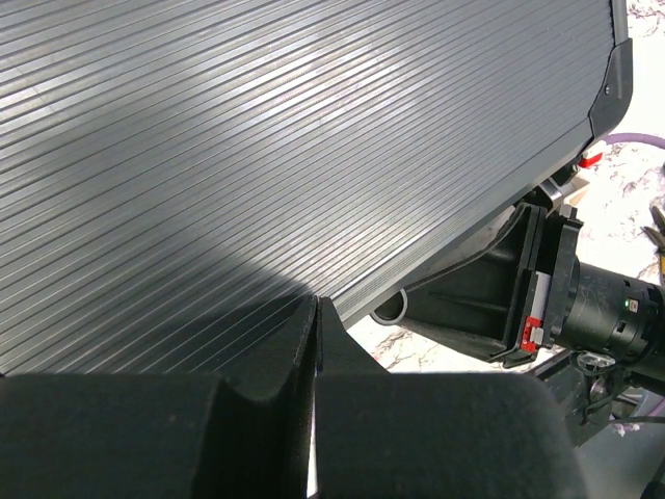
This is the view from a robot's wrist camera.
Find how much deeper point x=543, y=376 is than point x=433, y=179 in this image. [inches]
10.5 inches.
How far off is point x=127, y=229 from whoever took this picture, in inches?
4.5 inches.
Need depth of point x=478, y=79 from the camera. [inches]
6.6 inches.
